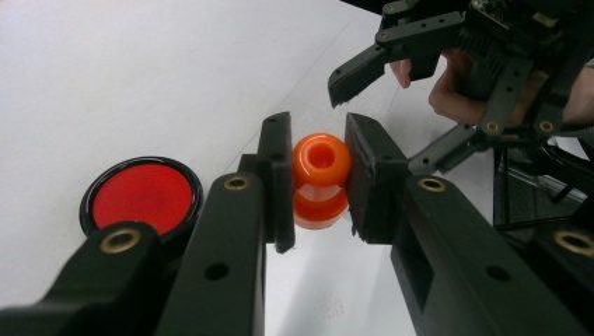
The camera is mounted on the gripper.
Question: Pixel <23, 184> or pixel <341, 121>: which one is nearer the camera?
Answer: Pixel <23, 184>.

Question: Estimate the camera's range to pixel <203, 112>.
Answer: 25.4 centimeters.

Question: Estimate the real-world distance between pixel <341, 121> and pixel <203, 112>.
Answer: 12.1 centimeters.

Question: what depth is pixel <100, 16> at
Answer: 31.0 centimeters.

Question: Report the depth value at pixel <38, 202>.
Answer: 18.3 centimeters.

Question: Let me check the distance from pixel <367, 73> to pixel <38, 202>.
Answer: 21.3 centimeters.

Question: Using depth, how far is pixel <181, 237> from pixel <100, 16>?
Answer: 34.3 centimeters.

